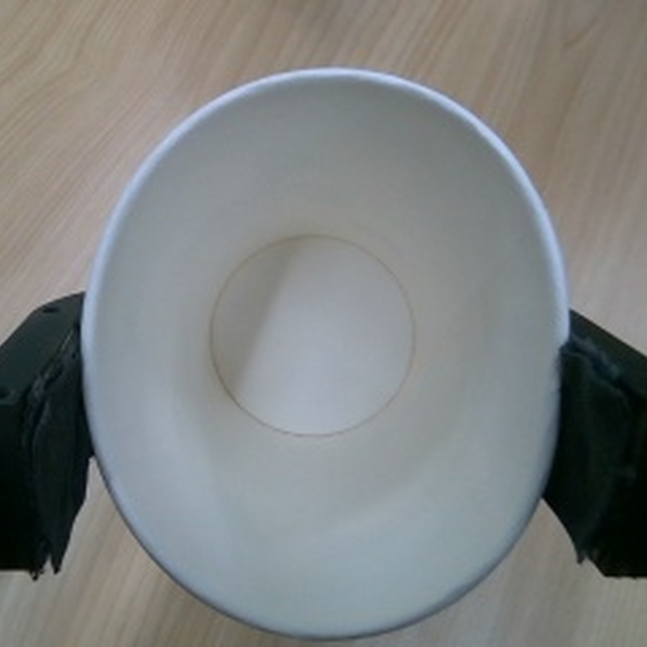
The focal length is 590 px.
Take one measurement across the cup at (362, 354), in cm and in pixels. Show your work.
True size ~ 6.9 cm
Endpoints: (84, 354), (556, 354)
Size in pixels = 556 - 84 = 472 px
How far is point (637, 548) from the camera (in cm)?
7.3
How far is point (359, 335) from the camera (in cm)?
12.4
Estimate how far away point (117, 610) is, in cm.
17.6
